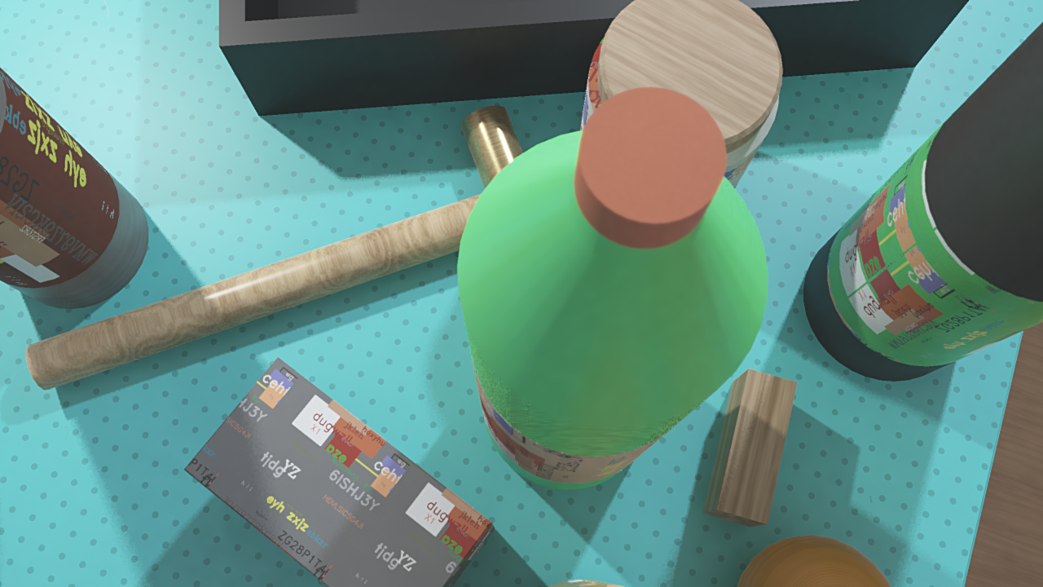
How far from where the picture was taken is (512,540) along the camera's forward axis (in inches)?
18.46

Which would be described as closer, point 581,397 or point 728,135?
point 581,397

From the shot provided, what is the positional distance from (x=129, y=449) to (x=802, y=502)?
34.4cm

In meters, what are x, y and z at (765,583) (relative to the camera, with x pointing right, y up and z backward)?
(0.108, -0.128, -0.413)

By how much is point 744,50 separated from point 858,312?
13.6 centimetres

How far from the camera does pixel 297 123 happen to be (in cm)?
53.1

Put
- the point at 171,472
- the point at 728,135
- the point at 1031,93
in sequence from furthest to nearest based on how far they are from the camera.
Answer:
the point at 171,472, the point at 728,135, the point at 1031,93

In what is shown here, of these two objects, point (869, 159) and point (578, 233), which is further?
point (869, 159)

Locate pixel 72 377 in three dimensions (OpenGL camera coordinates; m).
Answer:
(-0.227, -0.042, -0.473)

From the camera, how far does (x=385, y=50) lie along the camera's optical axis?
477 mm

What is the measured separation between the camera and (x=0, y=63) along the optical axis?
540 millimetres

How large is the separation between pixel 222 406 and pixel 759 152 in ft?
1.062

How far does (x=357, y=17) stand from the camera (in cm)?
46.5

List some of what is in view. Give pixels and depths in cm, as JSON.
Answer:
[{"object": "box", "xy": [336, 491], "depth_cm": 40.2}, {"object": "hammer", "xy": [277, 277], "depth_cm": 47.9}]

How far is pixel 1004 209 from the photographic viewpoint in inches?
12.24

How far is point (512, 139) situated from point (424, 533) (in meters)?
0.217

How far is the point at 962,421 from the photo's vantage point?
1.599 ft

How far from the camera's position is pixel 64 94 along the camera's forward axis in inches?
21.06
